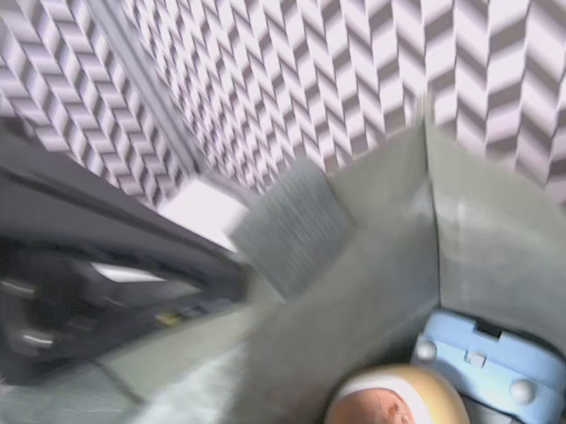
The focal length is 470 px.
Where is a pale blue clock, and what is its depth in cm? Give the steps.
Position in the image: (489, 366)
Edges: (477, 401), (513, 333)
Span in the image = sqrt((513 - 477)^2 + (401 - 333)^2) = 77 px
True span: about 3.1 cm
Distance from the camera = focal length * true span / span in the image = 470 * 3.1 / 77 = 18.9 cm
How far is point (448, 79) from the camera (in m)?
0.320
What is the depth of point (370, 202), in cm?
17.4
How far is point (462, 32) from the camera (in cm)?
29.3
